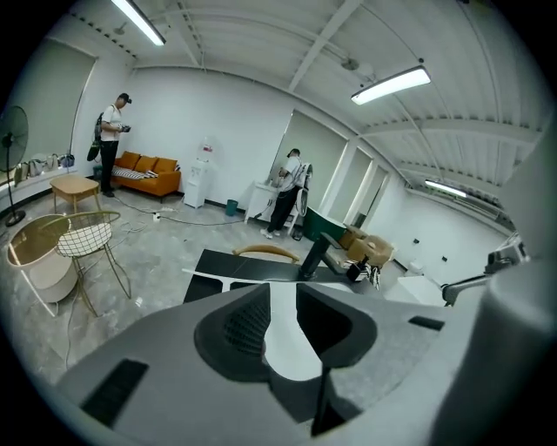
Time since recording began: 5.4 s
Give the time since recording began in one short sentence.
It has been 5.4 s since recording began.
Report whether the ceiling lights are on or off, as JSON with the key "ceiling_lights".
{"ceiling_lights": "on"}
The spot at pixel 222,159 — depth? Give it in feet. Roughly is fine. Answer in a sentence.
The scene depth at the spot at pixel 222,159 is 7 feet.
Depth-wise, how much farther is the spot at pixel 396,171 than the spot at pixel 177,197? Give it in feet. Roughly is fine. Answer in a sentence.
The range offset of the spot at pixel 396,171 beyond the spot at pixel 177,197 is 3 feet.
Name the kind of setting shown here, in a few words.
A large indoor room
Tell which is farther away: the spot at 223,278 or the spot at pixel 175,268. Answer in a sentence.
Ranking the spot at 223,278 and the spot at pixel 175,268 by depth, the farther comes out as the spot at pixel 175,268.
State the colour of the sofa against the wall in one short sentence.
The sofa is orange.
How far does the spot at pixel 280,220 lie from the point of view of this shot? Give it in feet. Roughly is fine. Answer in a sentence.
The camera is separated from the spot at pixel 280,220 by 7 feet.
